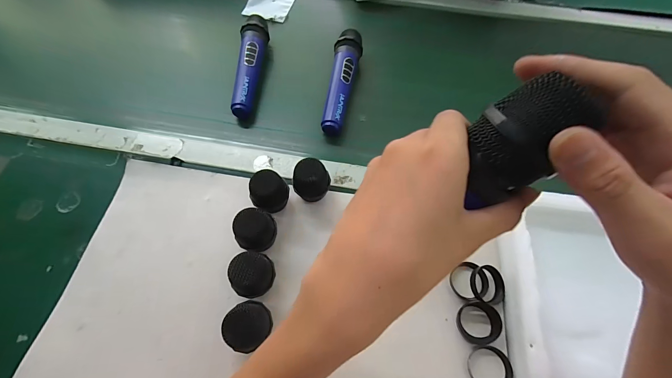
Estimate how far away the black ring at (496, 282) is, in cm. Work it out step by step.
Edges: (488, 264), (488, 303)
Real span across the view ≈ 4.5 cm
Apparent span = 303 − 264 = 39 px
Focal length ≈ 300 px
Distance from the camera = focal length × real span / apparent span = 300 × 4.5 / 39 = 34.6 cm
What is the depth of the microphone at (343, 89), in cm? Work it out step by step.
Edges: (351, 28), (333, 137)
Real span across the view ≈ 17.9 cm
Apparent span = √((351 − 333)² + (137 − 28)²) = 110 px
Distance from the camera = focal length × real span / apparent span = 300 × 17.9 / 110 = 48.8 cm
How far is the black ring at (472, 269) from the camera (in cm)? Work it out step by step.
Edges: (449, 281), (488, 281)
Real span across the view ≈ 4.7 cm
Apparent span = 488 − 449 = 39 px
Distance from the camera = focal length × real span / apparent span = 300 × 4.7 / 39 = 36.2 cm
